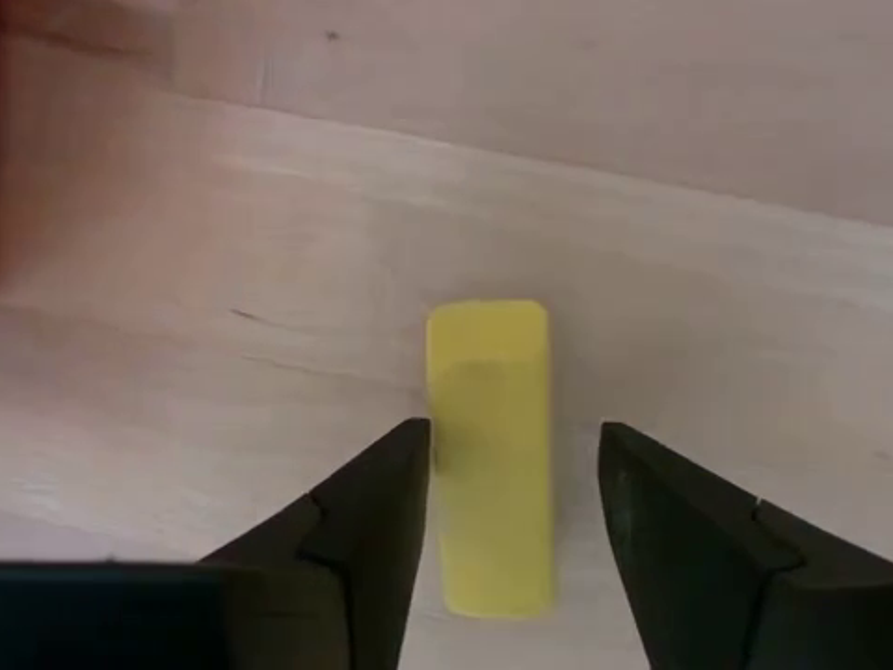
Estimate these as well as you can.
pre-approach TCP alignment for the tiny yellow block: left: 4mm / down: 6mm
